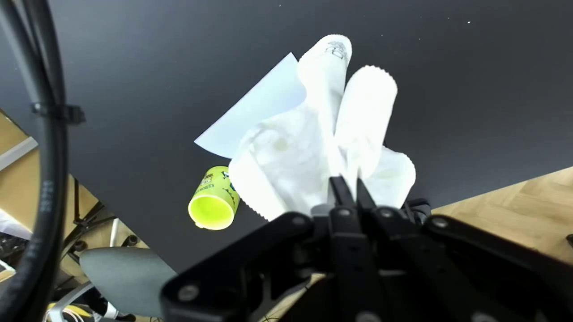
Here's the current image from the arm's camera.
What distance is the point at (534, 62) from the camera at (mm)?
It's about 501 mm away.

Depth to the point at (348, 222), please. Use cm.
Around 12.2 cm.

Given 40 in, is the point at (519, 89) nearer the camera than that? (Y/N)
Y

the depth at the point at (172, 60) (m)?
That's 0.555 m.

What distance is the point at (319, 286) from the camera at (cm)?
Somewhere near 9.1 cm.

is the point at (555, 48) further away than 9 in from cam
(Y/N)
Y

